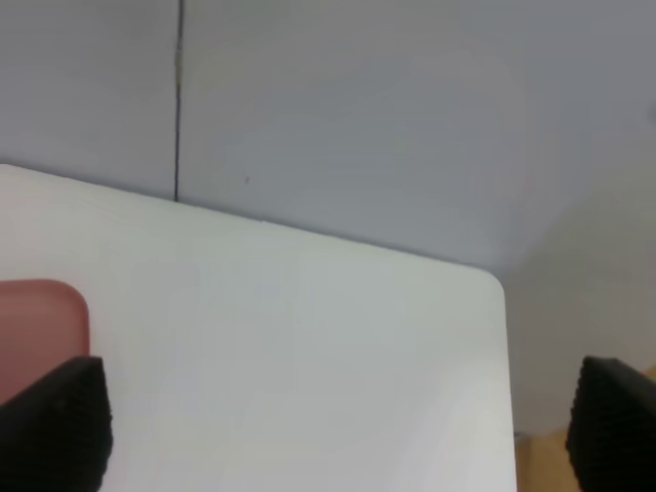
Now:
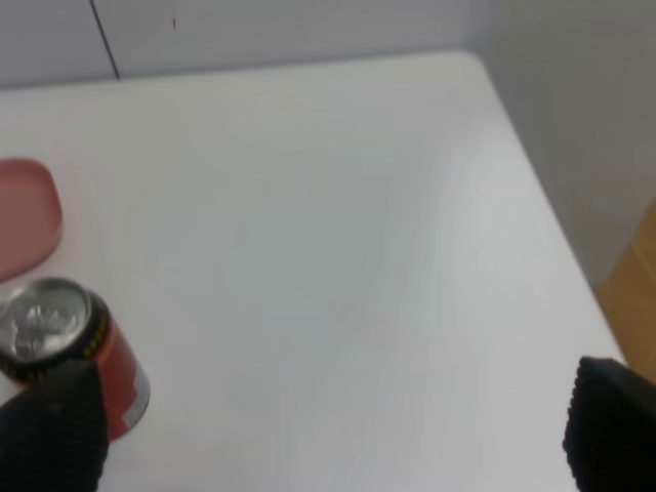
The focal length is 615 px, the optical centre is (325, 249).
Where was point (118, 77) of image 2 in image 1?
[176, 199]
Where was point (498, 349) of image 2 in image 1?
out of view
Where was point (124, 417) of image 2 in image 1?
out of view
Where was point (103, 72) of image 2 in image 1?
[163, 191]
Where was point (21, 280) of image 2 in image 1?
hidden
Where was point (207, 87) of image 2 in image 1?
[257, 240]
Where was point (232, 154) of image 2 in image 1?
[261, 330]
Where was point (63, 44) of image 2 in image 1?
[140, 165]
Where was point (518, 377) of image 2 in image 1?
out of view
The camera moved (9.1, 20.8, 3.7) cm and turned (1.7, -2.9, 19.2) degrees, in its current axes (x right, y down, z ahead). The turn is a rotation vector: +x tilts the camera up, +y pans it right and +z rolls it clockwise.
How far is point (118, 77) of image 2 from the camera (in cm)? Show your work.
In image 1: (176, 199)
Lens distortion: small
Without the rotation = (176, 199) rotated by (-1.7, 2.9, -19.2) degrees = (203, 263)
Shift in y = 263 - 77 = 186 px
Pixels from centre = 263 - 249 = 14 px
Depth = (focal length * move down - pixels from centre * move ahead) / shift = (615 * 20.8 - 14 * 3.7) / 186 = (12792 - 51.8) / 186 = 12740.2 / 186 = 68.5 cm
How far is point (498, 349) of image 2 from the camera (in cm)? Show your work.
In image 1: out of view, so can't triangulate
Estimated depth: about 44.8 cm
